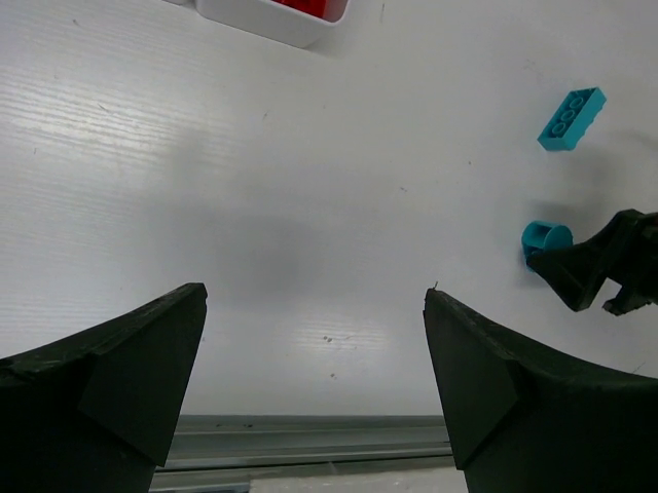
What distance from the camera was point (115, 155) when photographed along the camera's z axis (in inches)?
11.70

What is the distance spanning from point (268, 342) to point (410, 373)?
163 millimetres

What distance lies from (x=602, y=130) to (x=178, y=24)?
0.448 m

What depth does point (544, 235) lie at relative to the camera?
426mm

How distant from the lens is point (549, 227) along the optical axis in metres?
0.422

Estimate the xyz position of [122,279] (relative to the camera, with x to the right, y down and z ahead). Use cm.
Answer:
(-16.4, 2.3, 31.8)

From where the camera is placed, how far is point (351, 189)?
36.5cm

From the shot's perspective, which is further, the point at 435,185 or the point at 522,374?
the point at 435,185

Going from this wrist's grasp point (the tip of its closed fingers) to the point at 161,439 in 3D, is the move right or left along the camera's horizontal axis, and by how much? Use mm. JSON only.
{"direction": "left", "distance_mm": 41}

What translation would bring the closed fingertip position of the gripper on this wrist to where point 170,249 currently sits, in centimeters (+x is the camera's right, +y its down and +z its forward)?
(-12.2, -1.8, 17.5)

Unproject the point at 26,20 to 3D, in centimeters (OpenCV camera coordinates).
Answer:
(-19.9, -15.1, 26.3)

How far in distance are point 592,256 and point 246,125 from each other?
12.65 inches

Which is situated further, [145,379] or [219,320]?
[219,320]

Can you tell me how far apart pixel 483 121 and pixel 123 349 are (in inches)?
15.46

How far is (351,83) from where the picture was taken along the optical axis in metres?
0.343

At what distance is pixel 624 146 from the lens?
465 mm

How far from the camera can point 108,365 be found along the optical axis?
0.086 m

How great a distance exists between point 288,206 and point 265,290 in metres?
0.077

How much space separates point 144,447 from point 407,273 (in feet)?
1.079

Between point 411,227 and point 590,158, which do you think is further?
point 590,158

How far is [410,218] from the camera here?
1.286 ft

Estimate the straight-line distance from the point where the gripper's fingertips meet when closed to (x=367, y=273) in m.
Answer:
0.244

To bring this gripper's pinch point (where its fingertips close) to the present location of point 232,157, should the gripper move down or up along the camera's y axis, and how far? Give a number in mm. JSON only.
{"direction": "up", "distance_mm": 91}

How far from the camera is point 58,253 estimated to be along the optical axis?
29.9 centimetres

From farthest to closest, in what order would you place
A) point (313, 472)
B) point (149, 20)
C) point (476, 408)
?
point (313, 472) → point (149, 20) → point (476, 408)

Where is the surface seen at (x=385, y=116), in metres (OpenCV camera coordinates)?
(0.050, -0.120, 0.360)

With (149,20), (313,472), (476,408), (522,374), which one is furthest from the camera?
(313,472)
